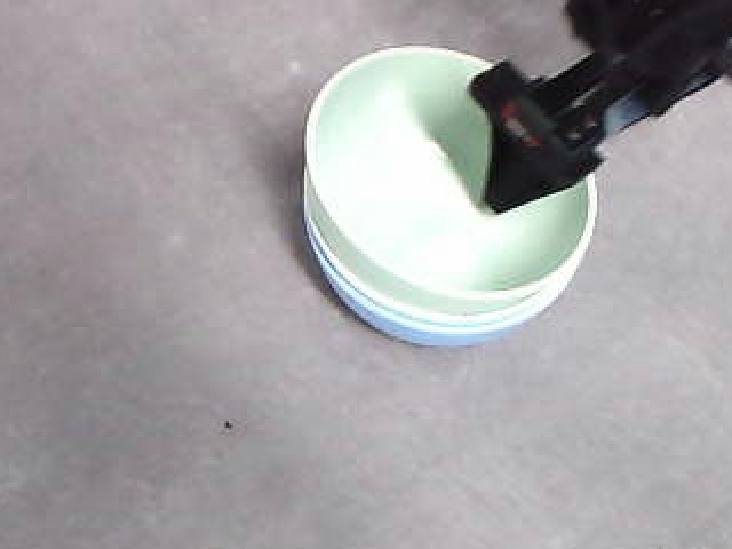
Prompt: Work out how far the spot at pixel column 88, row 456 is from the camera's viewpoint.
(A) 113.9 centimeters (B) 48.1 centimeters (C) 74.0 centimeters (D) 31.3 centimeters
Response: B

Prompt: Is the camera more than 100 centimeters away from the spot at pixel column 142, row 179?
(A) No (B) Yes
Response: A

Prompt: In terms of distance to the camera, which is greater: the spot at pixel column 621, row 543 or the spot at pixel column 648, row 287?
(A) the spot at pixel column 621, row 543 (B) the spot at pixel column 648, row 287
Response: B

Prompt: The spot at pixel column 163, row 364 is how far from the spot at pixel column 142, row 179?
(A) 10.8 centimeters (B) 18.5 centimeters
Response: A

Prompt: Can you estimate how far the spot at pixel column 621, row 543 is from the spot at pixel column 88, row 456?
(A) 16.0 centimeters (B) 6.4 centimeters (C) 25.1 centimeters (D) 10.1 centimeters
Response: C

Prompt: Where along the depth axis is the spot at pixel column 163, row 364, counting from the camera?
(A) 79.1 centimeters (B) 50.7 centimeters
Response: B

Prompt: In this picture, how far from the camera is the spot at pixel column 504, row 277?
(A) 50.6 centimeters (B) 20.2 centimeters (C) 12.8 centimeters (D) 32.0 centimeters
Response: A

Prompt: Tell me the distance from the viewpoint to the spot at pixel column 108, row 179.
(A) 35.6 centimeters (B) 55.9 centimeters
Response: B

